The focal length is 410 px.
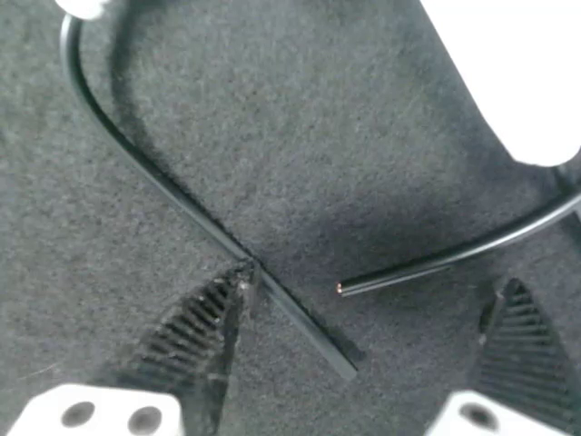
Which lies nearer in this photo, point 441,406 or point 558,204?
point 558,204

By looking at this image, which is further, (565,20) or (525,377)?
(525,377)

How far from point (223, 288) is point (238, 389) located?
0.051 m

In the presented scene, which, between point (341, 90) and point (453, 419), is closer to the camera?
point (453, 419)

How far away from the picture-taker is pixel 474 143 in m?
0.099

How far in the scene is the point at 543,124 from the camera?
0.240 feet

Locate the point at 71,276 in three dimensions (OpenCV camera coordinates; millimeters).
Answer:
(-62, 18, 119)

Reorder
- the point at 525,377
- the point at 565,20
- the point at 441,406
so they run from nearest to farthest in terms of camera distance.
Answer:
the point at 565,20
the point at 525,377
the point at 441,406

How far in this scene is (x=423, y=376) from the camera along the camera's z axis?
13.4 cm

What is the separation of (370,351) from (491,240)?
0.163ft

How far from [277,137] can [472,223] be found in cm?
5.6

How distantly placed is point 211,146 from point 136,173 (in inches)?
0.82

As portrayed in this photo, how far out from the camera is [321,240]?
0.367 ft

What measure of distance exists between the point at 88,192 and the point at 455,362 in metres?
0.120

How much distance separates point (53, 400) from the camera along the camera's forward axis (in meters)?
0.072

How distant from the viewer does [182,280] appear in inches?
4.68

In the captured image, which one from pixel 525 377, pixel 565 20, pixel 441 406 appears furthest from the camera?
pixel 441 406

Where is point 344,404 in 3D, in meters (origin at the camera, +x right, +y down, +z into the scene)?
(0.020, 0.065, 0.141)

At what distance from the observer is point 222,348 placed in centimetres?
9.5

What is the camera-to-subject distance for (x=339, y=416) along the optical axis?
0.470 feet

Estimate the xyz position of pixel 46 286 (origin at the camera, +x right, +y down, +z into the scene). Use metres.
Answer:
(-0.070, 0.022, 0.121)

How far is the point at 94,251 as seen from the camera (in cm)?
11.5

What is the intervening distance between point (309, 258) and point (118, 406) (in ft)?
0.195
